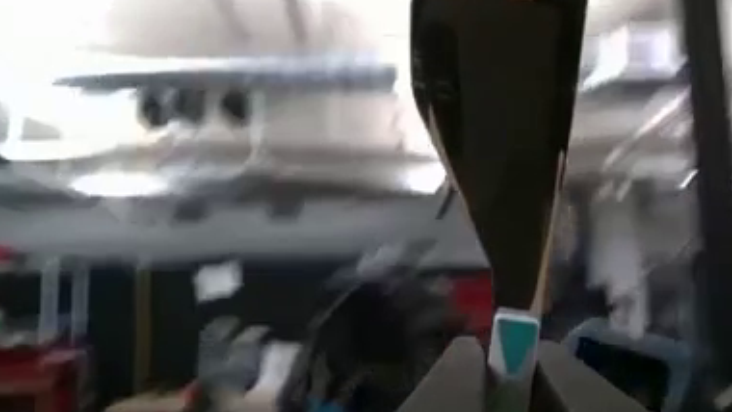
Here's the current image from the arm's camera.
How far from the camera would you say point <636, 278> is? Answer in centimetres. roughly 393.7 cm
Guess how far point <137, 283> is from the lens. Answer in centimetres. roughly 428.1 cm
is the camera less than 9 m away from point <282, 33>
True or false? true
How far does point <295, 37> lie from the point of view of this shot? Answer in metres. roughly 3.875 m
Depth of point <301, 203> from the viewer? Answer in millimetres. roughly 4436 mm
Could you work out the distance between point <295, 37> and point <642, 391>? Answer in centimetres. roughly 384.1 cm
